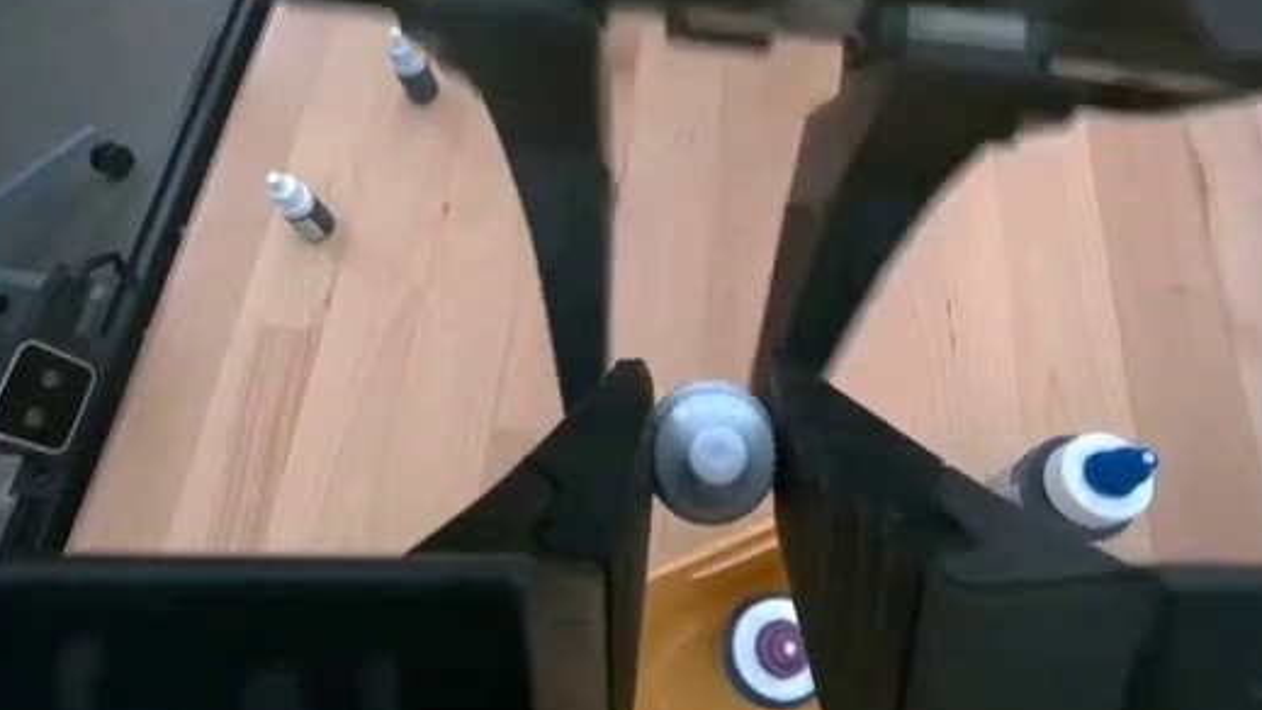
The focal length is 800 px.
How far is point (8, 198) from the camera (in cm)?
139.2
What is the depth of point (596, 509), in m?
0.069
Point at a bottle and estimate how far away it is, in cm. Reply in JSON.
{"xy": [297, 203], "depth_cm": 38.8}
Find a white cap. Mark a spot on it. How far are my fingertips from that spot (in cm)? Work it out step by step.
Where the fingertips would meet: at (709, 422), depth ~ 10.9 cm
White cap: at (1097, 509), depth ~ 24.1 cm
Ahead = object depth - fingertip depth = 24.1 - 10.9 = 13.2 cm
Right of the fingertips ~ 13.2 cm
Down from the fingertips ~ 5.0 cm
Total distance = sqrt(ahead**2 + right**2 + down**2) = sqrt(13.2**2 + 13.2**2 + 5.0**2) = 19.3 cm
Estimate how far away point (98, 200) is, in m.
1.467
